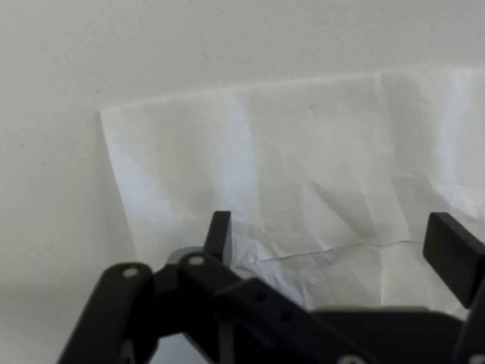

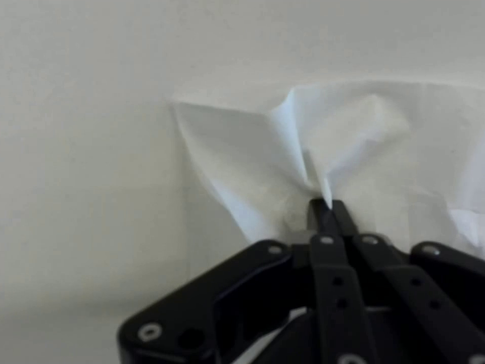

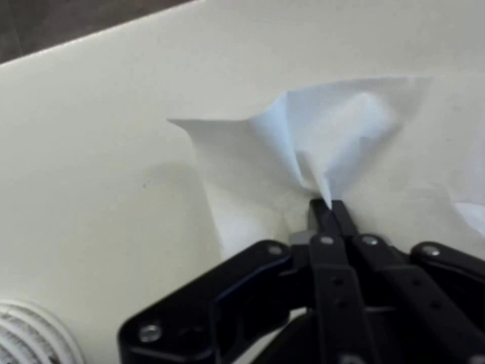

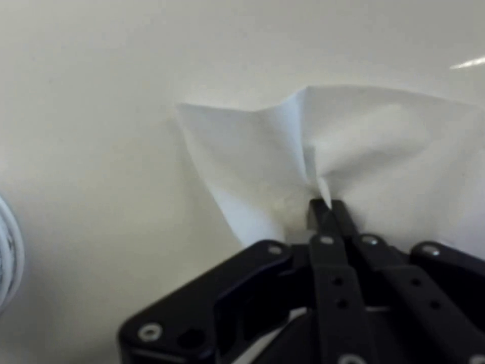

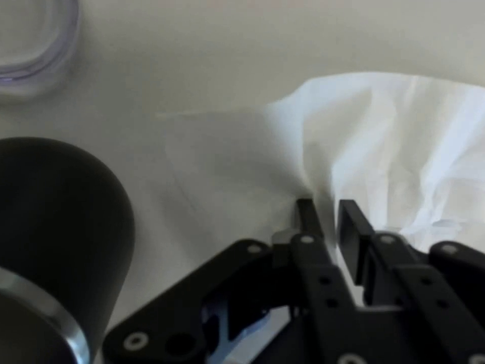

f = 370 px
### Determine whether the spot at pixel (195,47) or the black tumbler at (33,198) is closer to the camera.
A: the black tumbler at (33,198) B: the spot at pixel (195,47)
A

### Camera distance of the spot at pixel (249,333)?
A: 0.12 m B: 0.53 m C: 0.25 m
A

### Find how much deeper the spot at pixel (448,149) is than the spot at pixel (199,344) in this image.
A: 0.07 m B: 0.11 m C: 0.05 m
B

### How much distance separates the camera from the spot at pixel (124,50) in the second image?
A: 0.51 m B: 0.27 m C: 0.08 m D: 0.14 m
D

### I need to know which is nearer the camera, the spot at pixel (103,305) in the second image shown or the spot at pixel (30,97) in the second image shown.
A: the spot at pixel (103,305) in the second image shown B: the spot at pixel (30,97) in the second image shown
B

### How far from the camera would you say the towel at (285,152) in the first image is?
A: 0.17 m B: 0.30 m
A

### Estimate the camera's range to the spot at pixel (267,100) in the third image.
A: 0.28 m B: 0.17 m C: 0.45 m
B

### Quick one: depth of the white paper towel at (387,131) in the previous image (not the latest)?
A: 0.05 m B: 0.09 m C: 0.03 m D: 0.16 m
D

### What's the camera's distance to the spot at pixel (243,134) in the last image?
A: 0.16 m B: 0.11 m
A

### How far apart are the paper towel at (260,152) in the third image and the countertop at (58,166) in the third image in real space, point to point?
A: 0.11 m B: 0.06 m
A

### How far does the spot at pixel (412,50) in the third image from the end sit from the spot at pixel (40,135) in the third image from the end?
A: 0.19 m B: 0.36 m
A

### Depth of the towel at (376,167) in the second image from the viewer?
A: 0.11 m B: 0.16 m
B

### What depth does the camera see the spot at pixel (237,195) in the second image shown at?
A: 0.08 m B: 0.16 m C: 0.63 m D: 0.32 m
B

